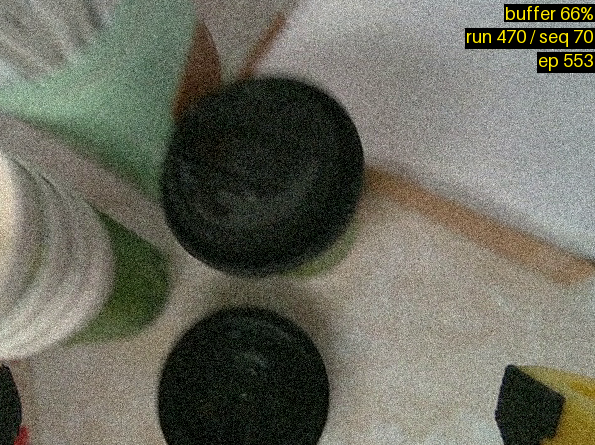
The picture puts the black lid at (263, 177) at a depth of nineteen centimetres.
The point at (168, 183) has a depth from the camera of twenty centimetres.
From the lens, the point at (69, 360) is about thirty-two centimetres away.
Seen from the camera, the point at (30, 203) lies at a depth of eighteen centimetres.
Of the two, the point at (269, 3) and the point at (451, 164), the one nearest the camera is the point at (451, 164).
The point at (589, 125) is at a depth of twenty-five centimetres.
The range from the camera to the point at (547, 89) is twenty-six centimetres.
